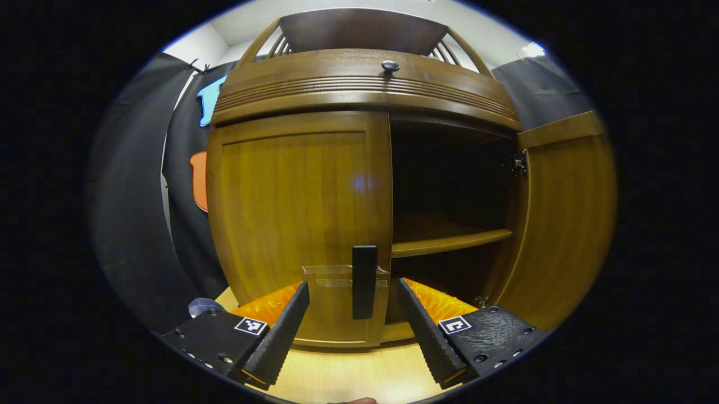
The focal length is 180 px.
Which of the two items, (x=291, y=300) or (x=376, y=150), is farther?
(x=376, y=150)

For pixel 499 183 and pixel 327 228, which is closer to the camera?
pixel 327 228

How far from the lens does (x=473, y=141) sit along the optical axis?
299 mm

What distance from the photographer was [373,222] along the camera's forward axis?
231mm

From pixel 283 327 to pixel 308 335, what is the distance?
12.52 inches

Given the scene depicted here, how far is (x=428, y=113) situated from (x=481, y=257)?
394 millimetres

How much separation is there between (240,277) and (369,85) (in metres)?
0.380

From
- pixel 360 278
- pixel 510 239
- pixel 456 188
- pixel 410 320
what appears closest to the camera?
pixel 410 320

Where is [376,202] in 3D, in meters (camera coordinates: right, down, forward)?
(0.022, -0.001, 0.225)

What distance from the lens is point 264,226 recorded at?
0.705ft

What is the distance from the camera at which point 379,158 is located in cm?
21.4

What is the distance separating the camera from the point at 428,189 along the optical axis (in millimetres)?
489

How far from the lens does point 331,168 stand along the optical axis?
0.689ft

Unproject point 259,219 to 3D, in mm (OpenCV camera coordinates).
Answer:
(-132, 25, 212)

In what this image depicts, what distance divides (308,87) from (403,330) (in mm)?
583

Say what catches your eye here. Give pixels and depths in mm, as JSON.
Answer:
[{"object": "door handle", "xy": [363, 280], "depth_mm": 204}, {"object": "cabinet", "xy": [360, 78], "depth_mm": 186}]

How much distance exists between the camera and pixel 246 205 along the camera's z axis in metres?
0.205

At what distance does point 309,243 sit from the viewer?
8.99 inches
